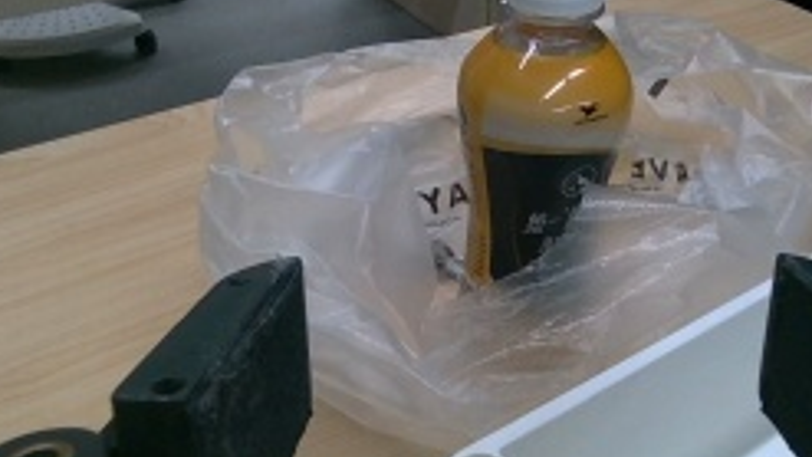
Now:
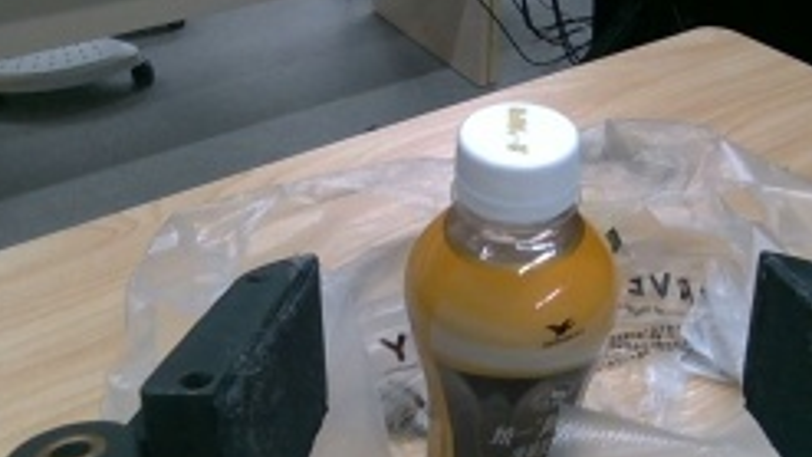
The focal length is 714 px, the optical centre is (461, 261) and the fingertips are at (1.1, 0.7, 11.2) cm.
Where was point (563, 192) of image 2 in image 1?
out of view
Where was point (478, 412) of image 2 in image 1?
[515, 194]
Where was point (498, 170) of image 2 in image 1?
out of view
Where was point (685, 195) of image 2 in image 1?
[682, 88]
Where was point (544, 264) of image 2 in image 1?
[575, 56]
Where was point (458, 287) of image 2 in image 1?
[505, 77]
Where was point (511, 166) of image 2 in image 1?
out of view
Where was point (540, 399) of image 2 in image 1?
[568, 184]
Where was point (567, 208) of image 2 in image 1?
[594, 11]
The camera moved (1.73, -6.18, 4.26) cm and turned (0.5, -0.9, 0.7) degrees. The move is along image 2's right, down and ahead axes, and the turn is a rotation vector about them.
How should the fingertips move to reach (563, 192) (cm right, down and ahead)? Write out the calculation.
Match in image 1: out of view, so can't triangulate
Depth ≈ 16.7 cm
Right of the camera = (x - centre x) · depth / focal length = (563 - 461) · 16.7 / 714 = 2.4 cm
Down from the camera = (y - centre y) · depth / focal length = (192 - 261) · 16.7 / 714 = -1.6 cm
From the fingertips = (right, down, depth) - fingertips = (2.4, -1.6, 16.7) - (1.1, 0.7, 11.2) = (1.3, -2.3, 5.5) cm
If I closed now, would that point be between the fingertips? no
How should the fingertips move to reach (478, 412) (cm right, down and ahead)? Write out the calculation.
Match in image 1: (515, 194)
Lens distortion: small
Corrected for the turn = (515, 194) rotated by (-0.5, 0.9, -0.7) degrees = (525, 199)
Disparity in y = 199 - 412 = -213 px
Pixels from centre = 199 - 261 = -62 px
Depth = (focal length · move down - pixels from centre · move ahead) / disparity = (714 · (-6.18) - (-62) · 4.26) / (-213) = (-4412.52 - (-264.12)) / (-213) = -4148.4 / (-213) = 19.5 cm
Right of the camera = (x - centre x) · depth / focal length = (478 - 461) · 19.5 / 714 = 0.5 cm
Down from the camera = (y - centre y) · depth / focal length = (412 - 261) · 19.5 / 714 = 4.1 cm
From the fingertips = (right, down, depth) - fingertips = (0.5, 4.1, 19.5) - (1.1, 0.7, 11.2) = (-0.6, 3.4, 8.3) cm
If I closed now, would that point be between the fingertips? no
